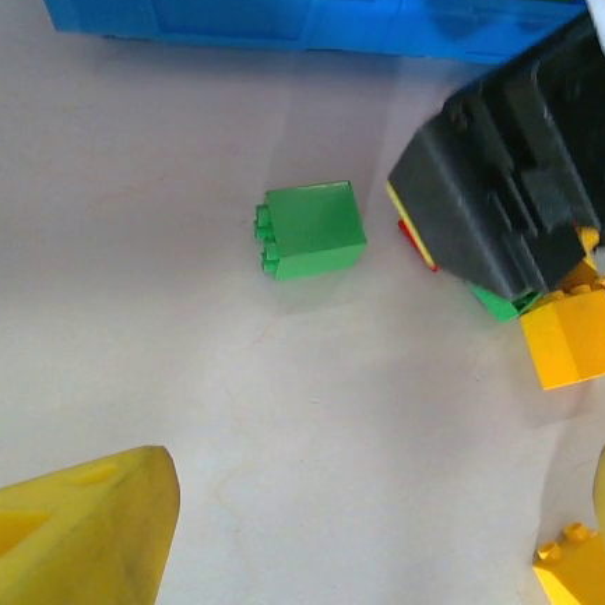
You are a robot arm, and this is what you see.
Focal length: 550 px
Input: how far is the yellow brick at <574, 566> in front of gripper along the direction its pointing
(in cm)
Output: 8.6 cm
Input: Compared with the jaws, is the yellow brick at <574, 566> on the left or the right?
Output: right
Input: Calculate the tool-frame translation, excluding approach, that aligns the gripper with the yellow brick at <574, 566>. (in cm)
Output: right: 8.2 cm and down: 14.3 cm
